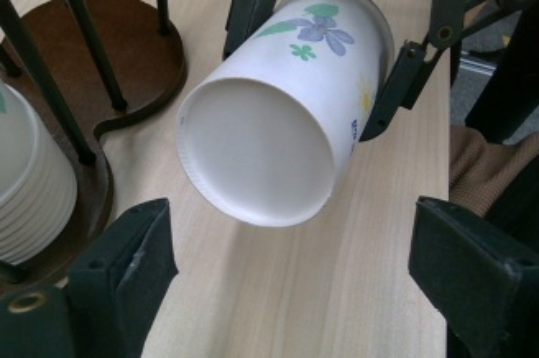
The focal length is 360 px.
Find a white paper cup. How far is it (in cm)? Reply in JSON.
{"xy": [273, 115], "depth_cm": 10.1}
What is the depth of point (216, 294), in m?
0.174
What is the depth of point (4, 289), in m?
0.154
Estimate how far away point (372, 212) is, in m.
0.203
